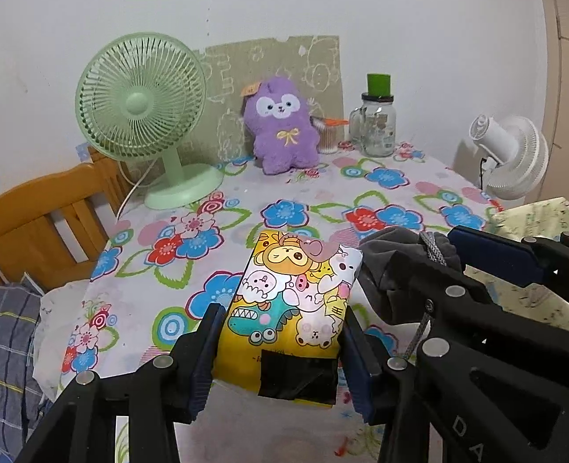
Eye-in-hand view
What's the range from the camera to point (219,250)? (in m) Number only.
0.368
I'd like the distance from the camera to point (232,9). (in m) Number only.
0.448
Looking at this photo, is point (362,202) farther from the camera than point (345,117)? Answer yes or no.
No.
Point (345,117) from point (335,287), distance? (in m) Number only.
0.651
